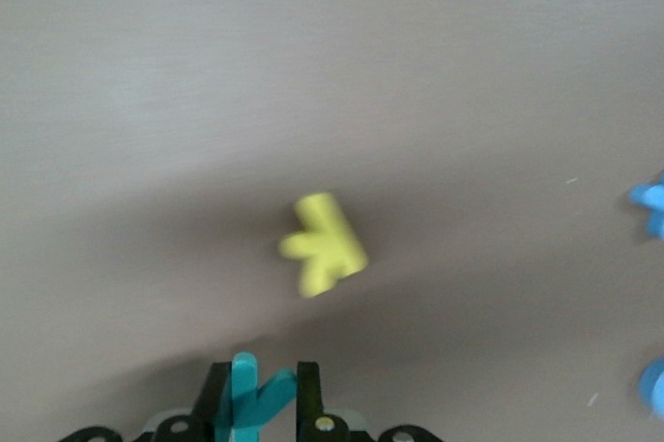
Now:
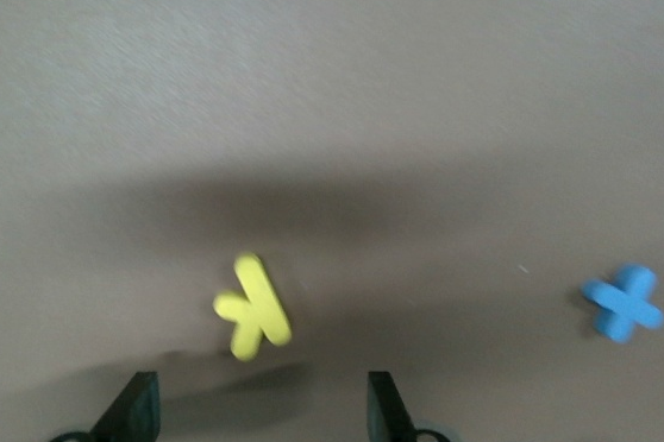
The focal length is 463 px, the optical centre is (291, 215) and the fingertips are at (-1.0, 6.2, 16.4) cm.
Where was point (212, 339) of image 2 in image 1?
[284, 286]
